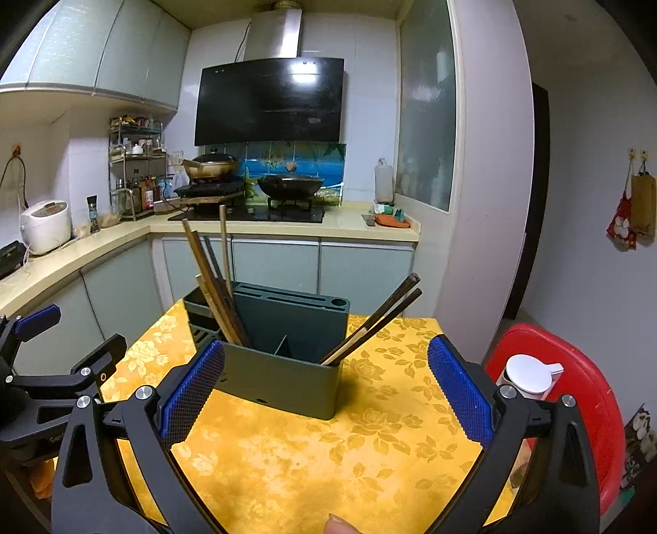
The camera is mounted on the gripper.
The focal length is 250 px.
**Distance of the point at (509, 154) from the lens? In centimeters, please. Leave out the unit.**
57.7

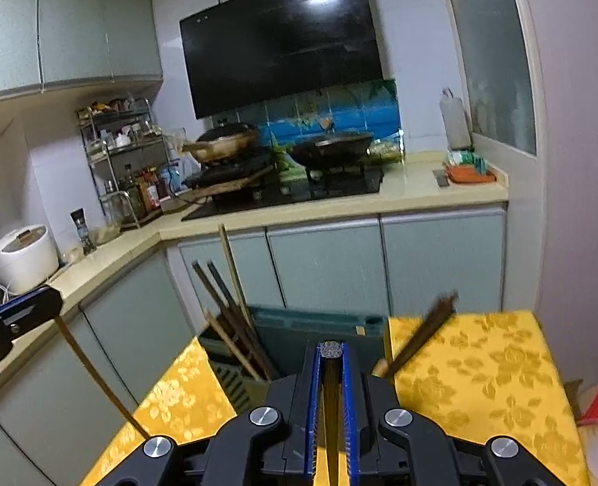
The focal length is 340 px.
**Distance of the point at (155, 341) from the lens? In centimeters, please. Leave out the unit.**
113.6

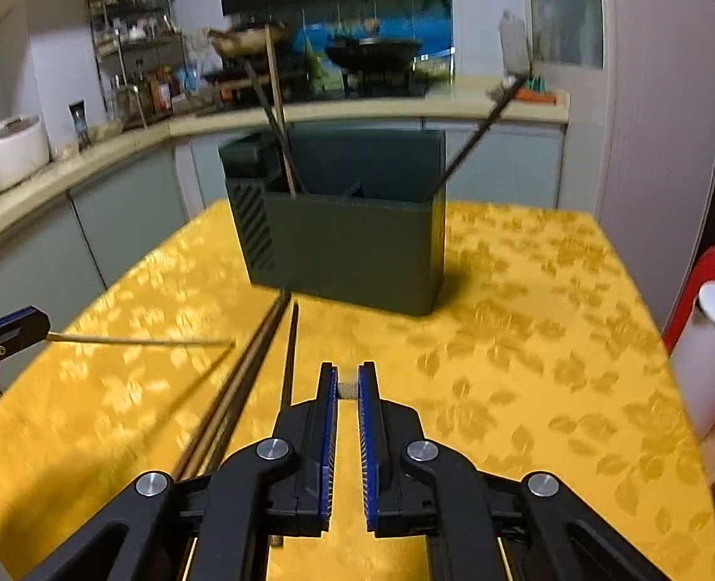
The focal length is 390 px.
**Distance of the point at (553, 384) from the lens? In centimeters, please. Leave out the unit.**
27.8

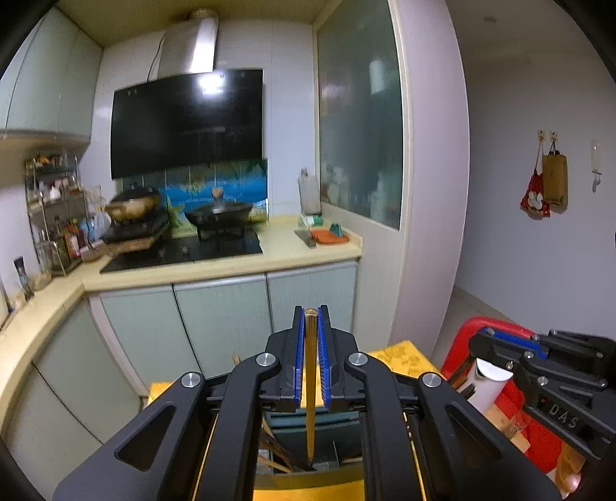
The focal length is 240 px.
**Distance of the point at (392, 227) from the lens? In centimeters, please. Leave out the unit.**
75.6

